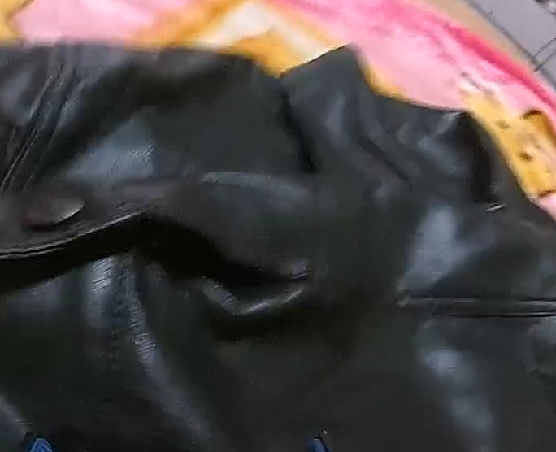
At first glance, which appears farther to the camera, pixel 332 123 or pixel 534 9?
pixel 534 9

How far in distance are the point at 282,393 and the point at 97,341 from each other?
61 mm

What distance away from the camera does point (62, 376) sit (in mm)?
103

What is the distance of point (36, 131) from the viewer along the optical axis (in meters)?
0.164

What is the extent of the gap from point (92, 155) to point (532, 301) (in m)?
0.217

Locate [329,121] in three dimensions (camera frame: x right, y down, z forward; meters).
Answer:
(0.029, -0.056, 0.266)

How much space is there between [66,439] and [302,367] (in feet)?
0.269

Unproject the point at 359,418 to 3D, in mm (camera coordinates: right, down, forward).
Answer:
(31, 65, 165)

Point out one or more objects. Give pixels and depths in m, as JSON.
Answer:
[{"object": "black jacket", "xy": [258, 310], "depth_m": 0.149}]

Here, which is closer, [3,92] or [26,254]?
[26,254]

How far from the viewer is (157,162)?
0.197 metres

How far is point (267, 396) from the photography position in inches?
5.49

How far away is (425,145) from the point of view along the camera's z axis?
337mm

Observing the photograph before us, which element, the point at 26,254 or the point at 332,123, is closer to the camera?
the point at 26,254

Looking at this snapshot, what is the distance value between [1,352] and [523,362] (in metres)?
0.224

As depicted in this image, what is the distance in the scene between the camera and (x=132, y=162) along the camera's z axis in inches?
7.46

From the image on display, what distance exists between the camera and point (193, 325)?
0.133 m

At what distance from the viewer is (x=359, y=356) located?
0.180m
